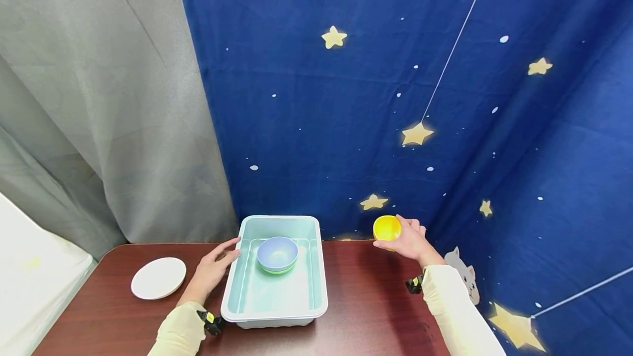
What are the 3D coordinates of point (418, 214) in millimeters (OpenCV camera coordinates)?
(303, 130, 734)

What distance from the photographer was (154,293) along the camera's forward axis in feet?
1.79

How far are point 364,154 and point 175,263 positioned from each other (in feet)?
1.85

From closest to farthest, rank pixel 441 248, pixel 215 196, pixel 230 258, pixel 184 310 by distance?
pixel 184 310 → pixel 230 258 → pixel 215 196 → pixel 441 248

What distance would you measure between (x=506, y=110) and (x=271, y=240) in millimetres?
673

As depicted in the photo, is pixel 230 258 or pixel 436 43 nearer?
pixel 436 43

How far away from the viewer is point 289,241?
67.5 cm

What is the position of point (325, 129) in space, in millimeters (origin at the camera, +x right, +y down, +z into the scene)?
(6, -112, 490)

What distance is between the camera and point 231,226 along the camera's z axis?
67.9 cm

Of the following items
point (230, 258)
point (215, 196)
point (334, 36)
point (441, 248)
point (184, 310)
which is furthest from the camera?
point (441, 248)

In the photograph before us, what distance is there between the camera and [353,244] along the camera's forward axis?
30.59 inches

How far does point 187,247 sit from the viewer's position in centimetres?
71.6

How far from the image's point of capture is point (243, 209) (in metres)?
0.63

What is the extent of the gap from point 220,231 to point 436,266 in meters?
0.57

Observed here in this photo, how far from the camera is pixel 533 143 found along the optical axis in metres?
0.46

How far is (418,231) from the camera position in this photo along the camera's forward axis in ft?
1.85

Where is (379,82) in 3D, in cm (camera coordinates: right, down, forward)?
(10.5, -19.6, 43.1)

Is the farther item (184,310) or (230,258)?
(230,258)

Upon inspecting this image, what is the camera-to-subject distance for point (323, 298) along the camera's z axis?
1.648ft

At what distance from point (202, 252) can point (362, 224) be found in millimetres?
495

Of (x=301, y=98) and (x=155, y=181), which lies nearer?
(x=301, y=98)

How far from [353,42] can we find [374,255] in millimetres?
650

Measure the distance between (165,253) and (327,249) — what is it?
0.48 meters
